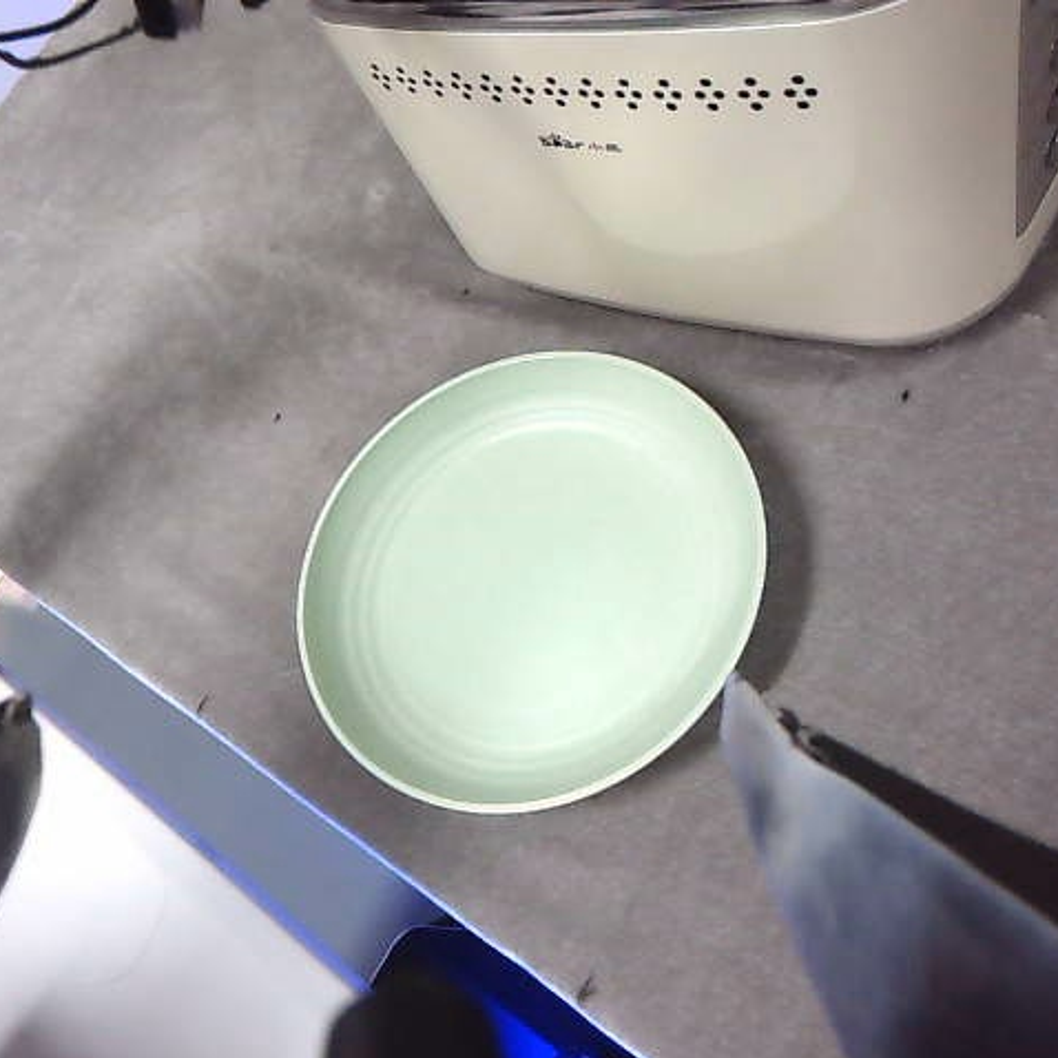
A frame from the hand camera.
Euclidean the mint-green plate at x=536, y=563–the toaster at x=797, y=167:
17.8 cm
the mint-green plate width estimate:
19.5 cm
